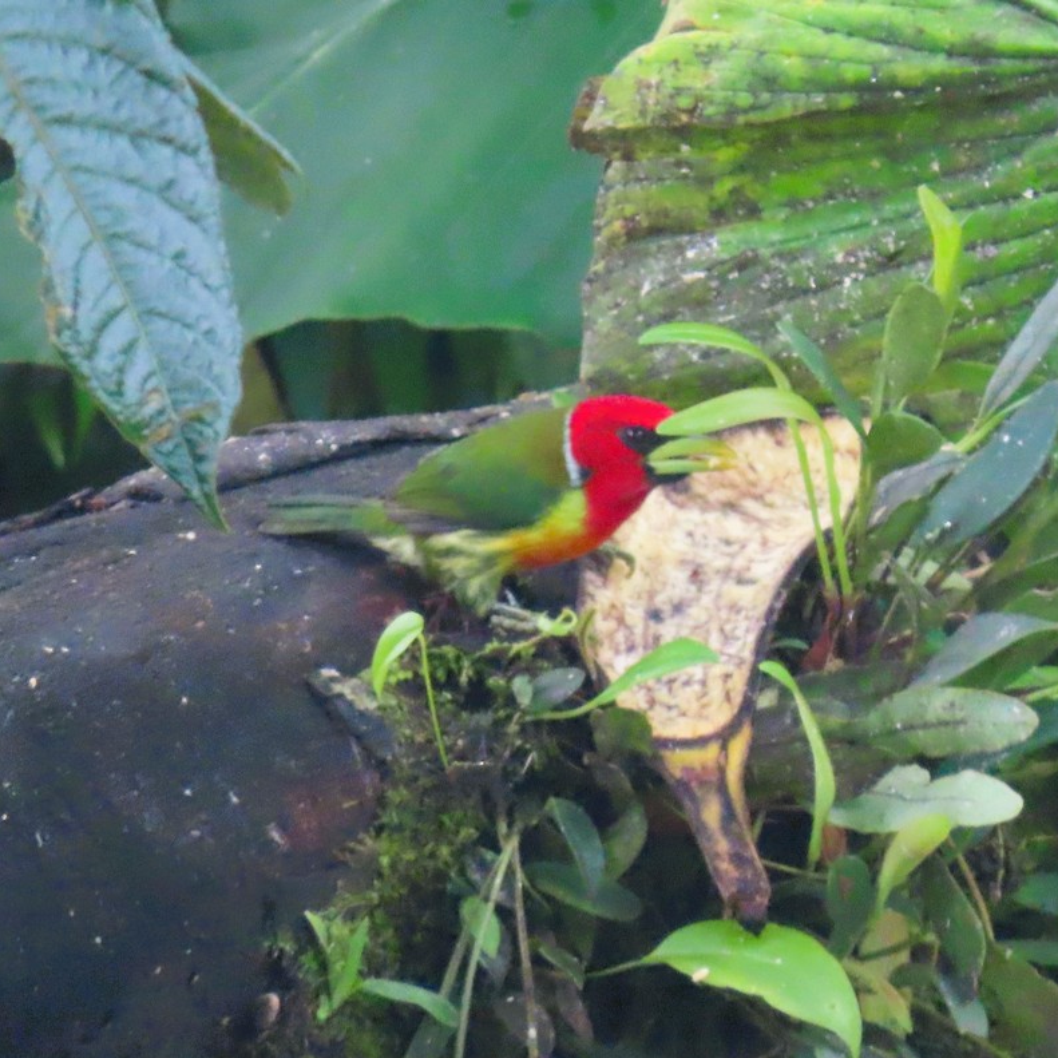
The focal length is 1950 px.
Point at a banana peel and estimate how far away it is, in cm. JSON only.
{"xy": [721, 606], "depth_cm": 58.3}
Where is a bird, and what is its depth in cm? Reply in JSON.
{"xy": [514, 494], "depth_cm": 59.6}
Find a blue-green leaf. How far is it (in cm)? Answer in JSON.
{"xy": [1050, 320], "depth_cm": 56.7}
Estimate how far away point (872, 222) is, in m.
0.68
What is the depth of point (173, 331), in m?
0.45
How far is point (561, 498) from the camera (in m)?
0.60
